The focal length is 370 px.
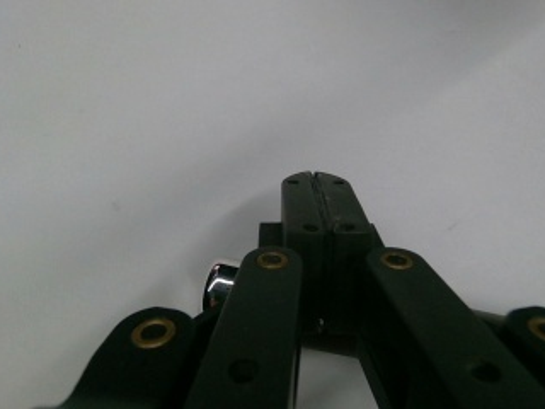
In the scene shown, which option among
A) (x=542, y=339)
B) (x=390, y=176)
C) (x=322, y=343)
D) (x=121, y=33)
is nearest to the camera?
(x=542, y=339)

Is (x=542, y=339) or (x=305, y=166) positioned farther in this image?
(x=305, y=166)

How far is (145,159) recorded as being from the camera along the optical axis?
0.130 metres

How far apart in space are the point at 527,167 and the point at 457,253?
46 mm

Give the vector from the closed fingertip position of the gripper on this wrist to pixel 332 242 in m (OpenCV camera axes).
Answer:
(-0.001, 0.006, -0.030)

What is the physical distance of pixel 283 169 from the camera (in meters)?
0.130

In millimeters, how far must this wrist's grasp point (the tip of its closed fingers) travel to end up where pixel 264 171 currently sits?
28

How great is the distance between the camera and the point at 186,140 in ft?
0.436

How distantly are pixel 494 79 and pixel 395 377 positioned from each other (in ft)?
0.442

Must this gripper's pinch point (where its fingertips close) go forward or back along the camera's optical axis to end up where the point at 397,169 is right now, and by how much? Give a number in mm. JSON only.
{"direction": "forward", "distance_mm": 20}

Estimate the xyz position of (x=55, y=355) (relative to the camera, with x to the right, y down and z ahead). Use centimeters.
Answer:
(-6.1, 4.2, 10.6)

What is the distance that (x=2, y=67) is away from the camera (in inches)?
5.60

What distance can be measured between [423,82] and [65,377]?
0.518 feet

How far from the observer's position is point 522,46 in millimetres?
154

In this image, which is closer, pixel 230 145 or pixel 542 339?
pixel 542 339

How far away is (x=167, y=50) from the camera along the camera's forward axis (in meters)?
0.148

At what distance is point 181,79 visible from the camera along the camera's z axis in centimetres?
14.3

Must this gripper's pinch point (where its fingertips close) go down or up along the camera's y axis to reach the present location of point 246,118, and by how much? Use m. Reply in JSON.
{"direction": "up", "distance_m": 0.034}

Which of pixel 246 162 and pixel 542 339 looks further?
pixel 246 162

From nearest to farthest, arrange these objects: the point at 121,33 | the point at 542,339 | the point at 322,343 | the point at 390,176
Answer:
the point at 542,339
the point at 322,343
the point at 390,176
the point at 121,33

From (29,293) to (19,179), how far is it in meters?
0.039

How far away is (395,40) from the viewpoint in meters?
0.153

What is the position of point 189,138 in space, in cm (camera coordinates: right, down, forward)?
(-2.9, -2.3, 13.3)

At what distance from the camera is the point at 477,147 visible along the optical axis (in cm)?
13.5

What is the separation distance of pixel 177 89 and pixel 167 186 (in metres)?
0.040

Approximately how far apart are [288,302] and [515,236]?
0.101 m

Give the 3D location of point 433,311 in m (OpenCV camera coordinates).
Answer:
(0.027, 0.018, 0.060)
